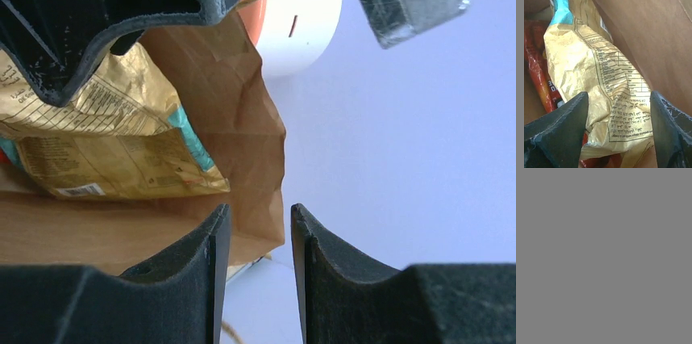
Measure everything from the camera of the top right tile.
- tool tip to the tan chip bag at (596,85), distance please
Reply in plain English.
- 0.8 inches away.
